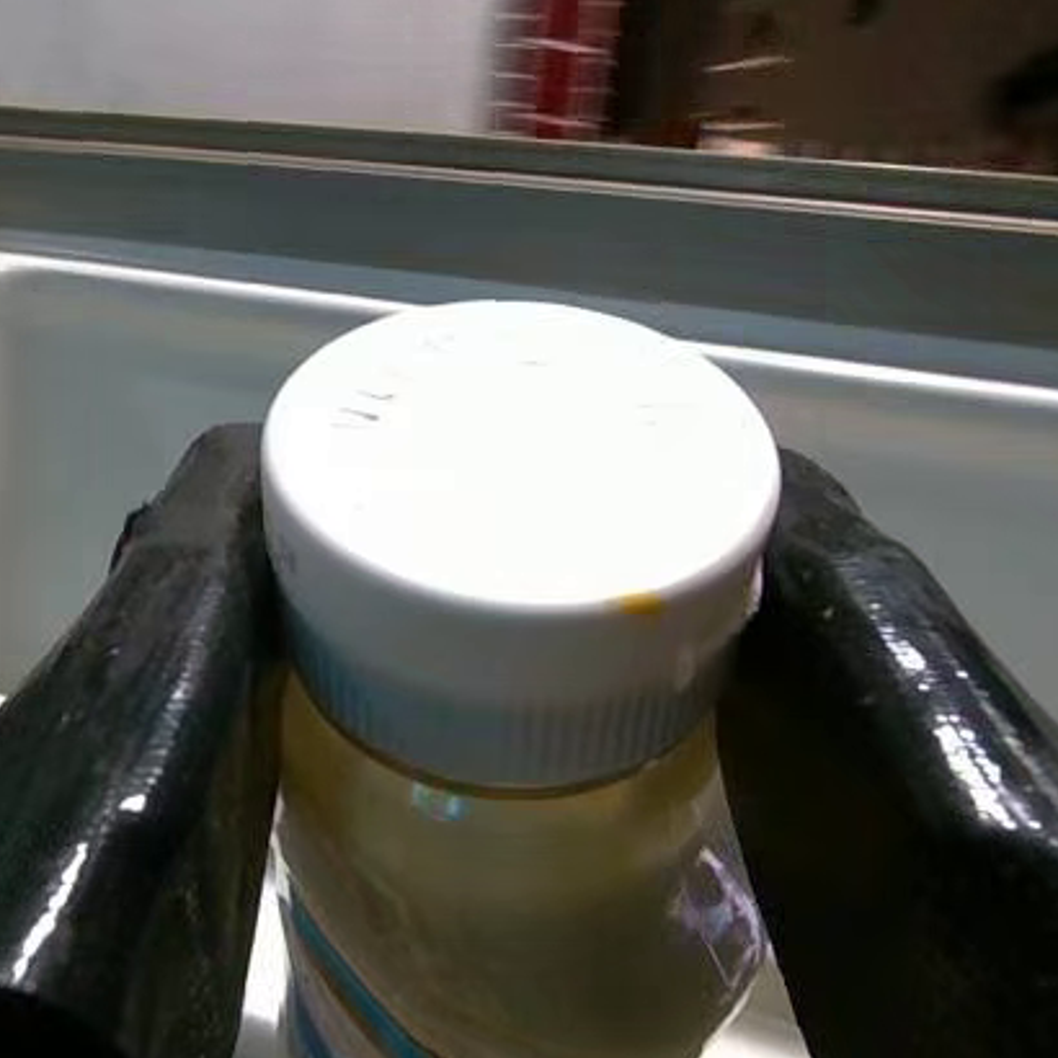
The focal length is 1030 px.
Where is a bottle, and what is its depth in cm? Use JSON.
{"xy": [501, 679], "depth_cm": 6.3}
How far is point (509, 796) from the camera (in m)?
0.069
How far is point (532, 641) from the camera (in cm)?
6.2
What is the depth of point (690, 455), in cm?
7.2
